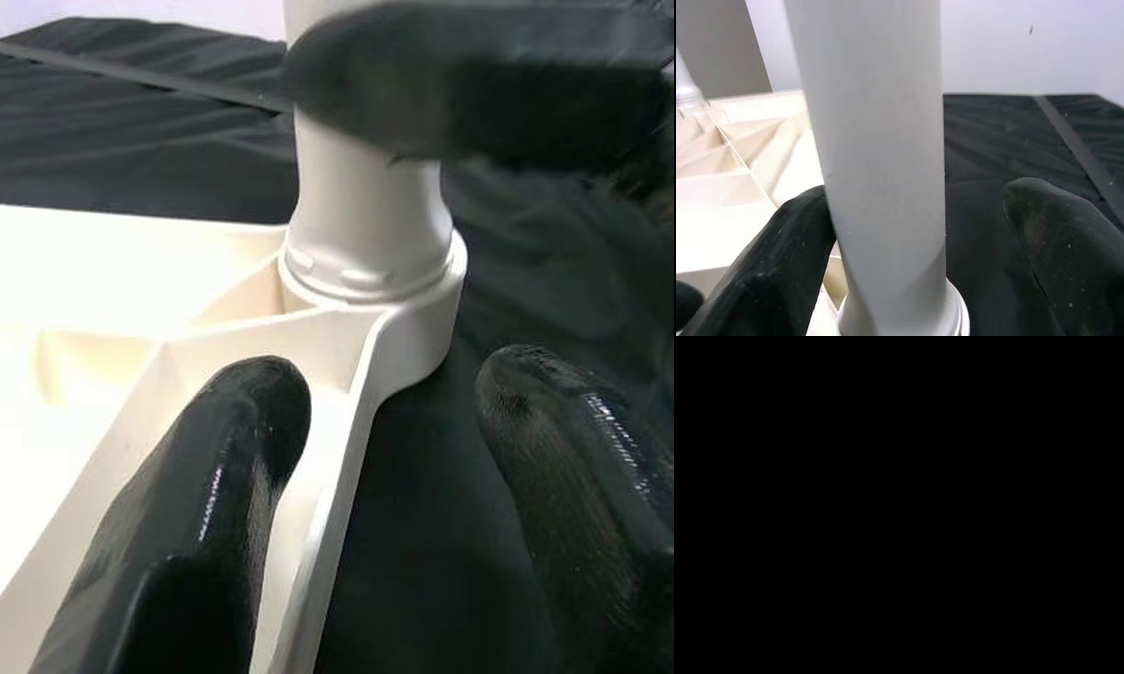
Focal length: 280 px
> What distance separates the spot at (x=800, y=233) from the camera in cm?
6.8 cm, roughly.
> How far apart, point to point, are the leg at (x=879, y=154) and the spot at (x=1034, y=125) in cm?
~38.6 cm
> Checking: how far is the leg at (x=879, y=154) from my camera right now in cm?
It's roughly 6.7 cm from the lens.
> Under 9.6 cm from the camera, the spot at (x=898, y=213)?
yes
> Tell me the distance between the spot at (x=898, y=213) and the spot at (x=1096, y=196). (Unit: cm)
It's about 26.8 cm.
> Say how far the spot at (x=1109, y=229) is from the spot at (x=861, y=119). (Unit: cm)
Somewhere around 6.0 cm.
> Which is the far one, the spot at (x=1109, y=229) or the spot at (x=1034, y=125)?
Looks like the spot at (x=1034, y=125).
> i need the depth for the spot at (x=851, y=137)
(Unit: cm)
Roughly 6.6 cm.
